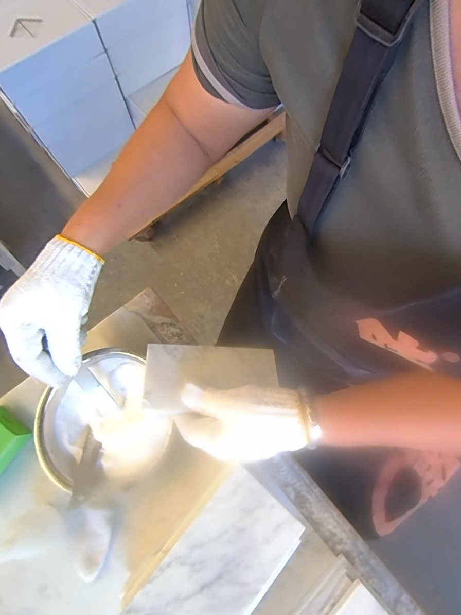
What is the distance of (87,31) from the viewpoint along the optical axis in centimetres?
101.5

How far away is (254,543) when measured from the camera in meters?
0.261

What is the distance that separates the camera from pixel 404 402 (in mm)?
262

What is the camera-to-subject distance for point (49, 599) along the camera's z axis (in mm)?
316

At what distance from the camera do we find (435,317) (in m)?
0.218

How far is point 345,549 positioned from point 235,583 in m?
0.153

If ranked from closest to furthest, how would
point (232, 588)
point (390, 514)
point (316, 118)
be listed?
point (316, 118) < point (232, 588) < point (390, 514)

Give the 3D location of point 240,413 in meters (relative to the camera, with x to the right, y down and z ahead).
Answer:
(0.009, 0.097, 0.279)

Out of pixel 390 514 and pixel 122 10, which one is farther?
pixel 122 10

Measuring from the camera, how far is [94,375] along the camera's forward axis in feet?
1.180

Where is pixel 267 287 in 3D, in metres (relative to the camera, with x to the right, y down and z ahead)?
(0.059, -0.033, 0.493)

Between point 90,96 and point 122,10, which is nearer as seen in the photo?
point 122,10

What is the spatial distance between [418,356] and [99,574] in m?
0.384

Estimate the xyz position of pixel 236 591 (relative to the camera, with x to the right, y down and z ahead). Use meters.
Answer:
(0.005, 0.233, 0.251)

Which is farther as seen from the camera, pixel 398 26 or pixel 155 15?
pixel 155 15

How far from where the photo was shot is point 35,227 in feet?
4.782

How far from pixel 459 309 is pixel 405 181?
0.299 ft

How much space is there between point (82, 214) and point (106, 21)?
115.1 centimetres

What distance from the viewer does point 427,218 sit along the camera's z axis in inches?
7.46

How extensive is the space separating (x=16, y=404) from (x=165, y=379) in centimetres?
20.8

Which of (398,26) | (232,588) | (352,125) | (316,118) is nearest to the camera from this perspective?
(398,26)

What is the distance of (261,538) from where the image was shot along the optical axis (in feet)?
0.859

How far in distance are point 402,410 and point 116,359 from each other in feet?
0.977
